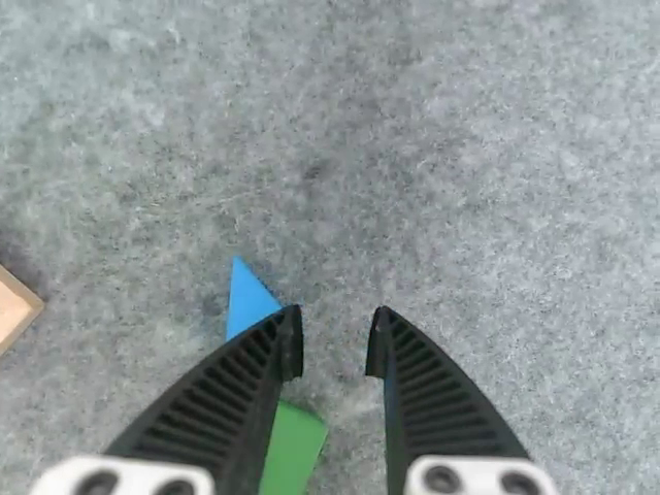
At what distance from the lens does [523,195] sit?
7.20 inches

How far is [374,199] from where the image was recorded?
0.178 m

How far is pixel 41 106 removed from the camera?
168 millimetres

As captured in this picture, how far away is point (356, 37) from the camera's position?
0.588 feet

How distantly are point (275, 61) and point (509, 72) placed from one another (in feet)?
0.298

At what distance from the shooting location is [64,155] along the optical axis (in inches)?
6.62

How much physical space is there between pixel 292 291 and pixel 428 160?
7.2 cm

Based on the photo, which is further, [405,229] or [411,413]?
[405,229]

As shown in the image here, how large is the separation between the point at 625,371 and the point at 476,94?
0.405ft

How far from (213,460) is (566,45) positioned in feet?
0.635

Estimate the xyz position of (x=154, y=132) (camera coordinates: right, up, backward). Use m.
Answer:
(-0.062, 0.040, -0.171)

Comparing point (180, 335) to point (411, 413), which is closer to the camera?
point (411, 413)

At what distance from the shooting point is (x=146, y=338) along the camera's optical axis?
0.169 metres

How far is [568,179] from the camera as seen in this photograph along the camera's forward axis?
0.185 meters

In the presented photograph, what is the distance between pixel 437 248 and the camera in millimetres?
180

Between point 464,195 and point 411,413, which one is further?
point 464,195

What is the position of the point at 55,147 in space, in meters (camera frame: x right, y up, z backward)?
(-0.096, 0.034, -0.168)

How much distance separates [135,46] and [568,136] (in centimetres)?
16.8

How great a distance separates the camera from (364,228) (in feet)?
0.582

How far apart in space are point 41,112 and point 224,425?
14.1 cm

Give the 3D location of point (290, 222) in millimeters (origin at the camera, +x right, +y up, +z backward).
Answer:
(-13, 8, -175)
